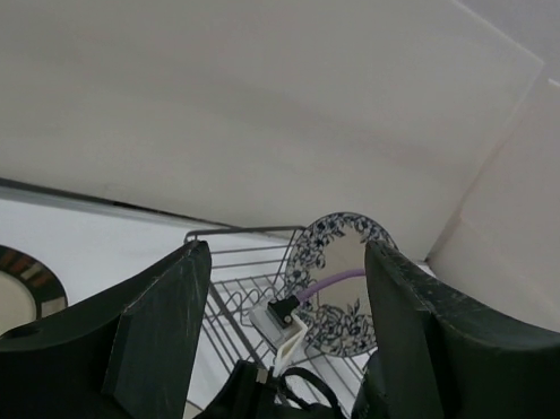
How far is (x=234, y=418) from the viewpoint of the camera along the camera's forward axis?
30.5cm

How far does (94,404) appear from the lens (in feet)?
0.233

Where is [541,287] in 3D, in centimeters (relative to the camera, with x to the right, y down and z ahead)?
(53.8, 16.1, 88.2)

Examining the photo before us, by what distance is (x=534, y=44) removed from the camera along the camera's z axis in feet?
2.905

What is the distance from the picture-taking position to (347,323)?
2.124ft

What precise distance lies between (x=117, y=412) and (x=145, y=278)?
3.5cm

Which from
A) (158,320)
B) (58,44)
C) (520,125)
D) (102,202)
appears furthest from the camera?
(520,125)

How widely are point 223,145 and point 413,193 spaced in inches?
18.48

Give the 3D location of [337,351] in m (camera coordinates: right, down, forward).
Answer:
(0.084, 0.206, 0.642)

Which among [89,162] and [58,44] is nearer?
[58,44]

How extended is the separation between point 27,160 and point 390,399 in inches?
29.18

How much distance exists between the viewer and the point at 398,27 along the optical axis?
76.7 cm

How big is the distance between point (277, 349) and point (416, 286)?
27.2cm

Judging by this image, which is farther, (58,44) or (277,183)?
(277,183)

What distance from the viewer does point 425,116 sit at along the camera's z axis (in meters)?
0.898

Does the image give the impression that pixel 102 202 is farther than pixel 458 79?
No

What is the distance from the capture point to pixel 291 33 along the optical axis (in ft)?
2.354

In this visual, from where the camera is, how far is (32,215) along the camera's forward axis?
67.7cm

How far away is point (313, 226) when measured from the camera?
27.99 inches

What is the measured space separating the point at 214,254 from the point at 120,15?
1.333 ft

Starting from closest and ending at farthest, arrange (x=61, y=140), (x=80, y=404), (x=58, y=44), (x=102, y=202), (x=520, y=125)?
1. (x=80, y=404)
2. (x=58, y=44)
3. (x=61, y=140)
4. (x=102, y=202)
5. (x=520, y=125)

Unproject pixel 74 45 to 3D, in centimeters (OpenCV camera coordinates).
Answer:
(-29.2, -23.3, 63.4)
